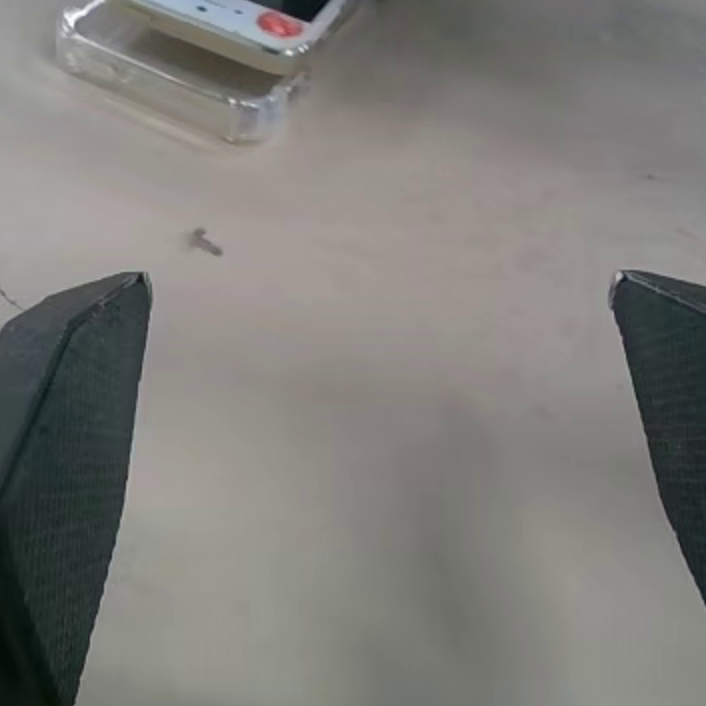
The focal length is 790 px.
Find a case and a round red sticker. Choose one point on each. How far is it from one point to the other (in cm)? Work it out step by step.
Case: pixel (155, 73), depth ≈ 17.4 cm
Round red sticker: pixel (279, 25), depth ≈ 18.8 cm
Difference across the image ≈ 3.1 cm
Depth difference = 18.8 - 17.4 = 1.4 cm
Straight-line distance = √(difference across the image² + depth difference²) = √(3.1² + 1.4²) = 3.4 cm
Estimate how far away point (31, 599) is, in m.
0.063
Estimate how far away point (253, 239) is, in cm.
15.2
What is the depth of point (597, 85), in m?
0.218
